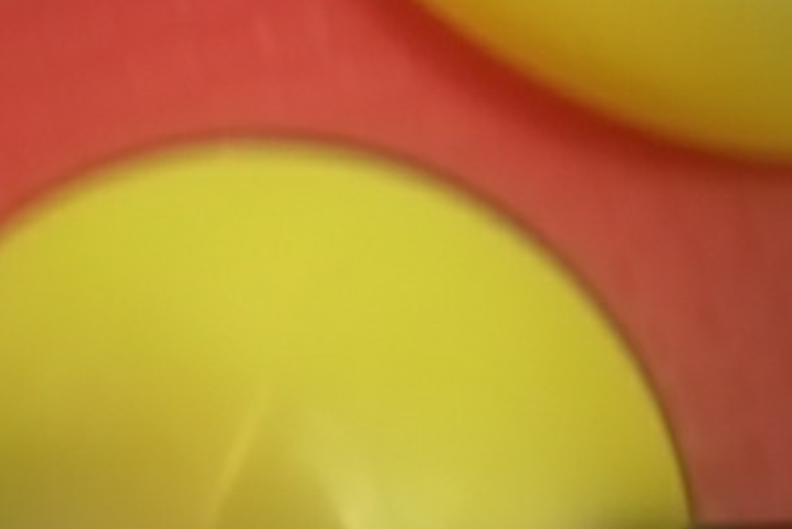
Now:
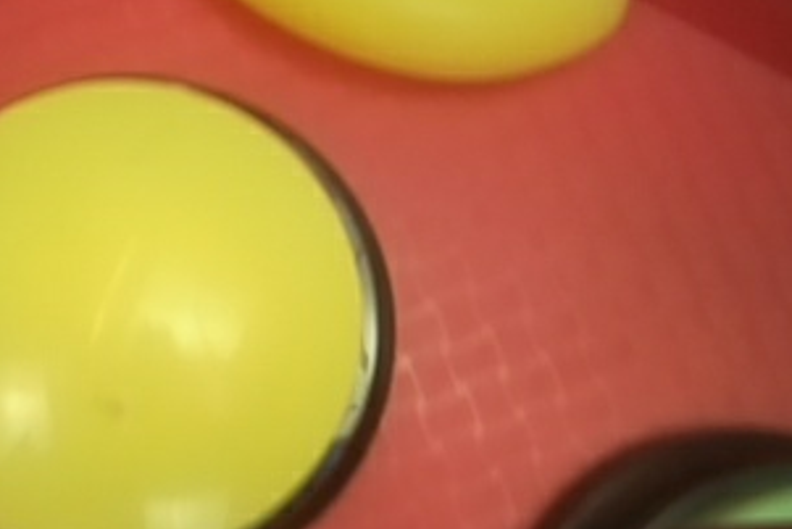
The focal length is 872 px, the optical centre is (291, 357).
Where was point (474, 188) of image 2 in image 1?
[782, 317]
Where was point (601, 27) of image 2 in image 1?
out of view
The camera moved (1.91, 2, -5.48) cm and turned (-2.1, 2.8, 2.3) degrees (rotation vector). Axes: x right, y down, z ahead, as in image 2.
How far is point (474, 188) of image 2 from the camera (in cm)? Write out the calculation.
In image 1: (782, 317)
Lens distortion: too large to triangulate
Estimated depth ≈ 15.7 cm
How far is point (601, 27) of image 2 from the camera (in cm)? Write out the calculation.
In image 1: out of view, so can't triangulate
Estimated depth ≈ 14.6 cm
